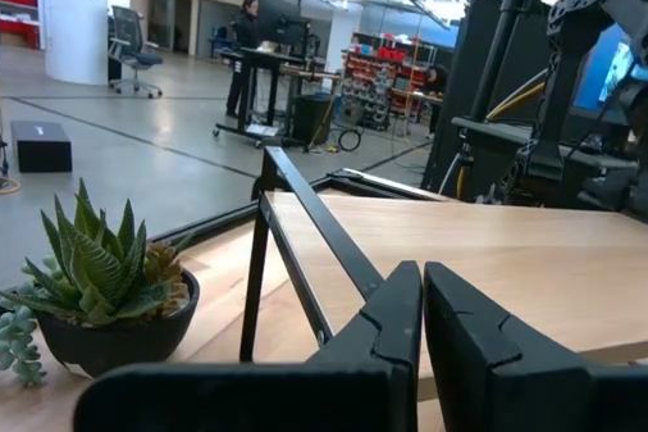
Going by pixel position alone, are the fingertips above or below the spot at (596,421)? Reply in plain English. The fingertips appear above the spot at (596,421) in the picture.
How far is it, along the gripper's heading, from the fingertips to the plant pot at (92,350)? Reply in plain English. Ignoring sideways offset, the plant pot at (92,350) is ahead of the fingertips along the gripper's axis by 0.141 m.
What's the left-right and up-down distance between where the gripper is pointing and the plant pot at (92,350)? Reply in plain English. The gripper is lined up with the plant pot at (92,350) once it moves 0.217 m to the left and 0.139 m down.
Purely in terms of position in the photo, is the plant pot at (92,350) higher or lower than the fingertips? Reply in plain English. The plant pot at (92,350) is lower in the photo.
